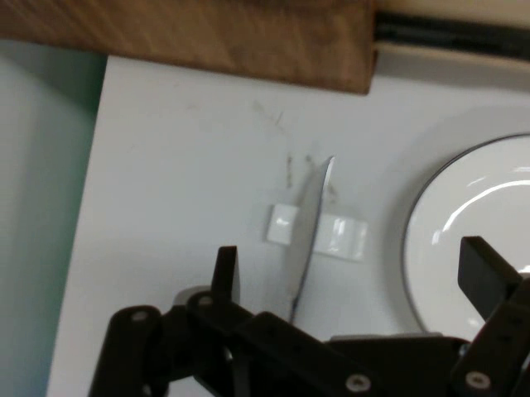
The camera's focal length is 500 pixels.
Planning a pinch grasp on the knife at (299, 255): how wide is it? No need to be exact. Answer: Around 18 mm.
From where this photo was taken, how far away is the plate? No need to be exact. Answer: Around 362 mm.
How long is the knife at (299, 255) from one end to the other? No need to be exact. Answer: Around 109 mm.
